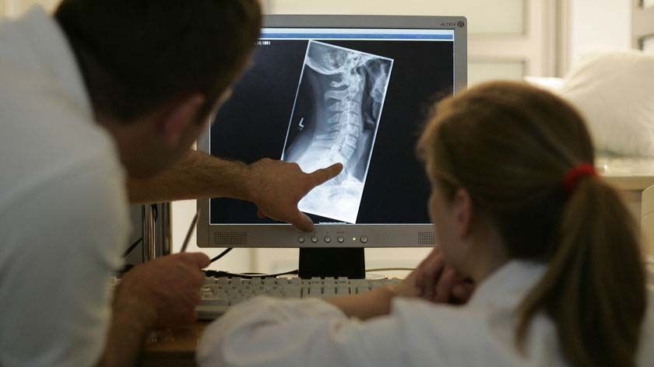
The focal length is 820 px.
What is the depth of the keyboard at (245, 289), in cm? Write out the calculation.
Edges: (204, 280), (399, 280)
Actual span ≈ 33.3 cm
Span in the image = 399 - 204 = 195 px
Depth = focal length * actual span / span in the image = 820 * 33.3 / 195 = 140.0 cm
